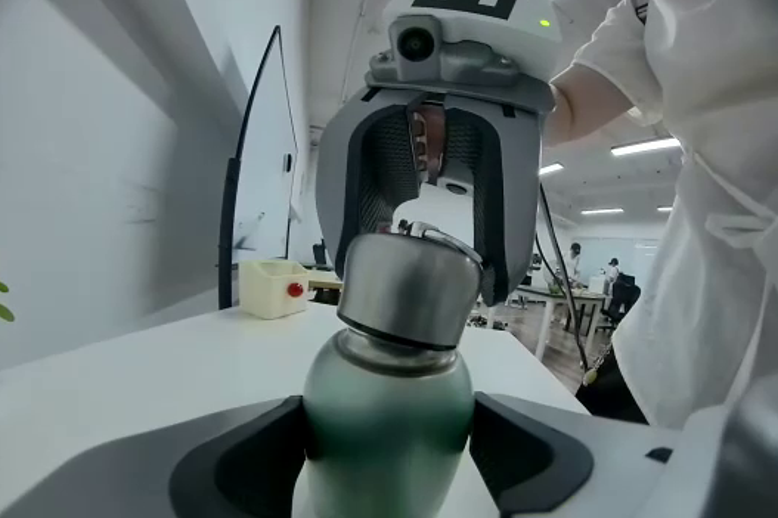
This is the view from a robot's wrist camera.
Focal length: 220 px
[request] Along the viewing direction, how far away is the green metal bottle, in mm?
[reply] 71
[request] Check whether the width of the silver lid is under 97 millimeters.
[reply] Yes.
[request] Depth reading at the silver lid, in mm?
[reply] 70
